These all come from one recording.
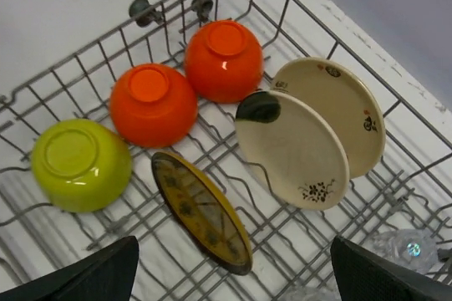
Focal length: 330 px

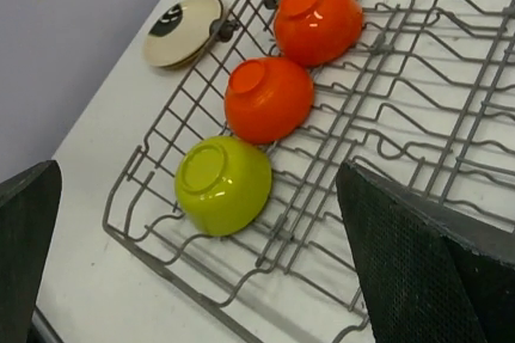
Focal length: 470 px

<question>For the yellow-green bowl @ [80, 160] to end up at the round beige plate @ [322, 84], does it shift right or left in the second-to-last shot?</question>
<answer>Right</answer>
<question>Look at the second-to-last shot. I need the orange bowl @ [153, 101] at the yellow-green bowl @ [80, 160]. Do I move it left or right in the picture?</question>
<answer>Left</answer>
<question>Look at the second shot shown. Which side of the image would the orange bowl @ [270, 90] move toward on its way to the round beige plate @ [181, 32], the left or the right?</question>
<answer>Left</answer>
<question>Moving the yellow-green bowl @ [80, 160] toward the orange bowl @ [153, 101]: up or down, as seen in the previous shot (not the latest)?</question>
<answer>Up</answer>
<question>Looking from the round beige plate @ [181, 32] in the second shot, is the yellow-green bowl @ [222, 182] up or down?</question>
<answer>Down</answer>
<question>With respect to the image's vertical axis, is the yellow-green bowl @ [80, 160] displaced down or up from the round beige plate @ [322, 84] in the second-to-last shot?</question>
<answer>Down</answer>
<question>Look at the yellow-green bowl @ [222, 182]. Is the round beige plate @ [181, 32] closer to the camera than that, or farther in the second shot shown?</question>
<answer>Farther</answer>
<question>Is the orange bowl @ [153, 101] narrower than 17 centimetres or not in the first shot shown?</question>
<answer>Yes</answer>
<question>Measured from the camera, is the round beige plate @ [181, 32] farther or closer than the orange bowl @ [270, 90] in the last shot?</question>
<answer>Farther</answer>
